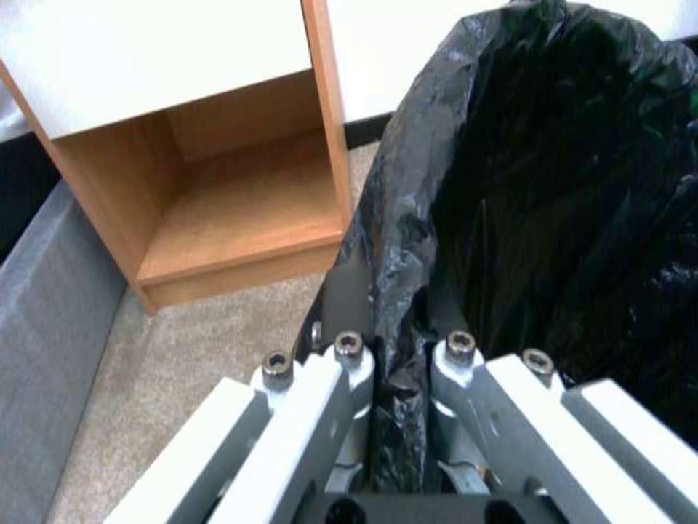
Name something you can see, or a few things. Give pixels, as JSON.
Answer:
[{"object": "glossy black bag", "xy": [553, 197]}]

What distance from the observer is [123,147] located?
0.619 m

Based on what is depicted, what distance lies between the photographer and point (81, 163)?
1.709 ft

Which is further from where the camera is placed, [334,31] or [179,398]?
[334,31]

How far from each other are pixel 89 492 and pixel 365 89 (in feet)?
2.375

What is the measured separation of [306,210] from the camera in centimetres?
63.8

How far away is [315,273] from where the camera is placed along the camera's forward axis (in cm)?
63.4

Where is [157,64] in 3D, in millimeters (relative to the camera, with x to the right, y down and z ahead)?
(-228, -177, 421)

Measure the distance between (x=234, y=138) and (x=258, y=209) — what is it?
0.226 meters

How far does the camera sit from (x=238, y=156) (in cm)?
80.7

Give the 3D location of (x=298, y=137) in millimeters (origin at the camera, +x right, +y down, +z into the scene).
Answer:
(-112, -210, 801)

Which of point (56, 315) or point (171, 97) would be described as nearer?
point (171, 97)

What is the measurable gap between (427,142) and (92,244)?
684mm

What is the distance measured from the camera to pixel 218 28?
40.3 cm

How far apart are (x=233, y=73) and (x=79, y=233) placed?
0.367 metres

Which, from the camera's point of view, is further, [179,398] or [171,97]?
[179,398]

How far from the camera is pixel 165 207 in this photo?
72.4cm

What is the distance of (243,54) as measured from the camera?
1.398ft
